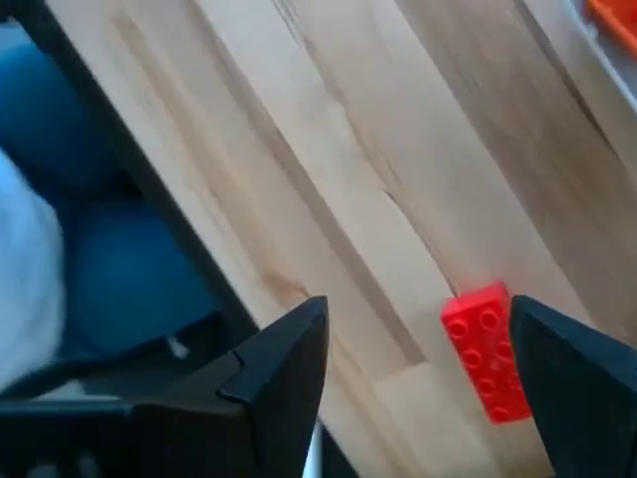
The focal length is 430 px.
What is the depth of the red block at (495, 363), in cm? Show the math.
Actual span ≈ 6.6 cm
Edges: (471, 291), (514, 420)
Apparent span = √((514 − 471)² + (420 − 291)²) = 136 px
Depth = focal length × actual span ÷ apparent span = 430 × 6.6 ÷ 136 = 20.9 cm
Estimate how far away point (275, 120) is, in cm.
23.3
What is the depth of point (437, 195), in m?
0.212
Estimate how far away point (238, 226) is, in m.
0.265
